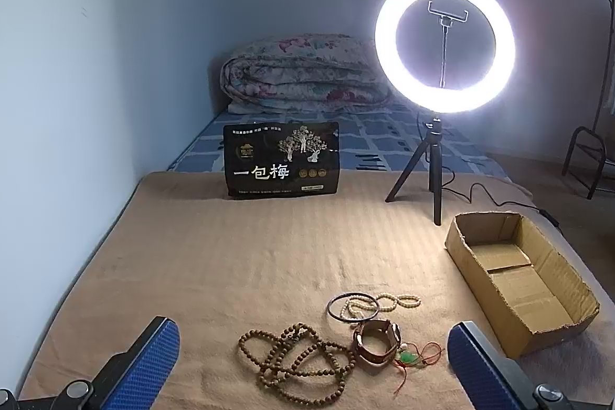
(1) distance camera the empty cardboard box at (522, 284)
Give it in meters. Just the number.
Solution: 0.445
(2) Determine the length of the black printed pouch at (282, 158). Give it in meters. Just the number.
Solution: 0.233
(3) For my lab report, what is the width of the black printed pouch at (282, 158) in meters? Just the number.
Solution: 0.151
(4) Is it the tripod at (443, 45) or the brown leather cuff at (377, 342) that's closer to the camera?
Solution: brown leather cuff
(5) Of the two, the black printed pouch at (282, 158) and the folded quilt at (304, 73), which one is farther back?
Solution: folded quilt
